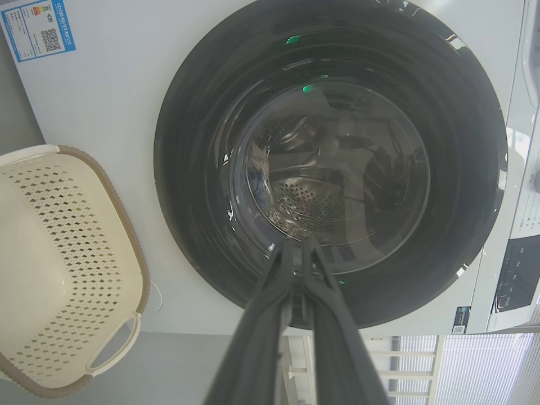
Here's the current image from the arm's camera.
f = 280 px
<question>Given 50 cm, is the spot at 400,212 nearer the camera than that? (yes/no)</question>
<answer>yes</answer>
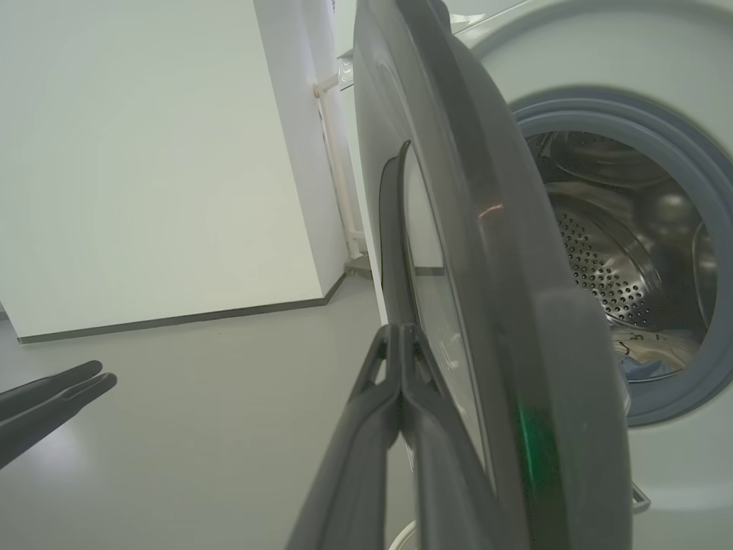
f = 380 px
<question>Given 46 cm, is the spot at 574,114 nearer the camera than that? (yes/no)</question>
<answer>yes</answer>
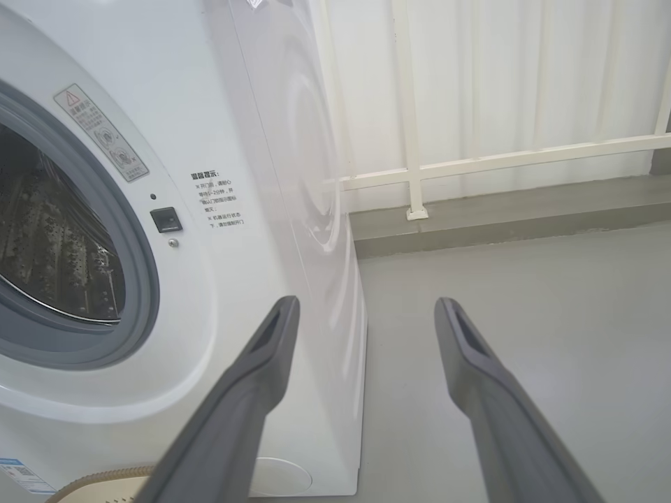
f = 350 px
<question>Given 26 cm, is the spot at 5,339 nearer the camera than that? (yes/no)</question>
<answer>no</answer>
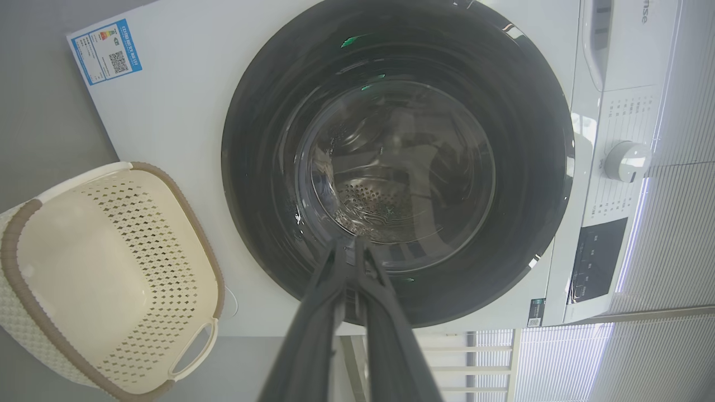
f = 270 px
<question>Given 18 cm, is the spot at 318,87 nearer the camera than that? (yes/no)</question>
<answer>no</answer>
